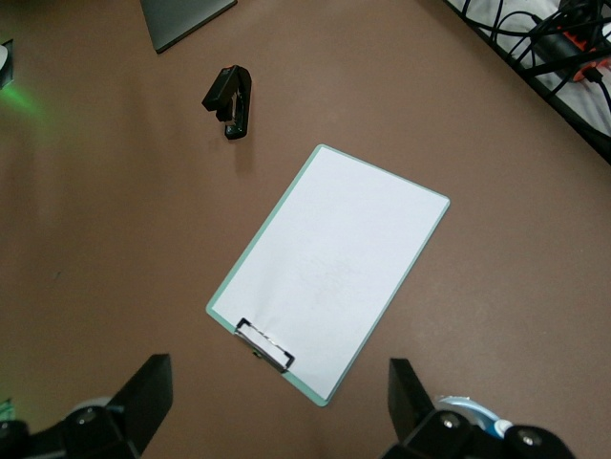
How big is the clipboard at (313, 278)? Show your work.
Real span ~ 30.3 cm
Edges: (265, 357), (381, 169)
Span in pixels = sqrt((381 - 265)**2 + (357 - 169)**2) = 221 px
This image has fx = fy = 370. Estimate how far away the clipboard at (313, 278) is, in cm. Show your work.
Depth = focal length * real span / span in pixels = 370 * 30.3 / 221 = 50.7 cm
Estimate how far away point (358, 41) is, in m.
0.640
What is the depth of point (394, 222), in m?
0.495
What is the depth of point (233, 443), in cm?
45.9
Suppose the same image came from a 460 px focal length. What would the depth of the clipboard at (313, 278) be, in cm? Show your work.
Depth = focal length * real span / span in pixels = 460 * 30.3 / 221 = 63.1 cm
